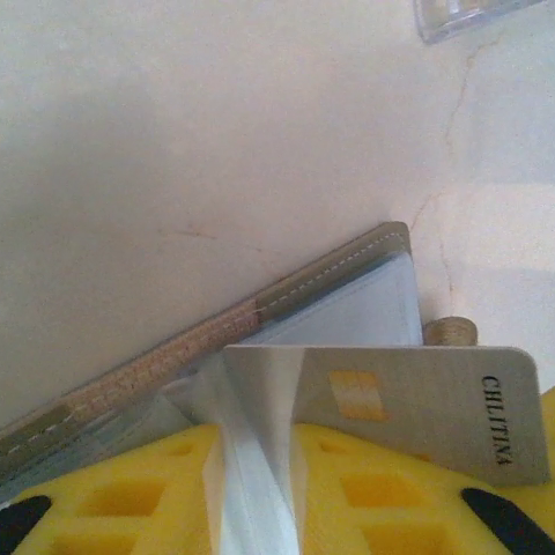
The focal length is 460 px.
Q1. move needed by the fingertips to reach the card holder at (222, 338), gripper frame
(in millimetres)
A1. left 7 millimetres / up 20 millimetres / forward 10 millimetres

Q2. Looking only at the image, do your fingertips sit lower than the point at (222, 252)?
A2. yes

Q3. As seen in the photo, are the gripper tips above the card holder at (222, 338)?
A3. no

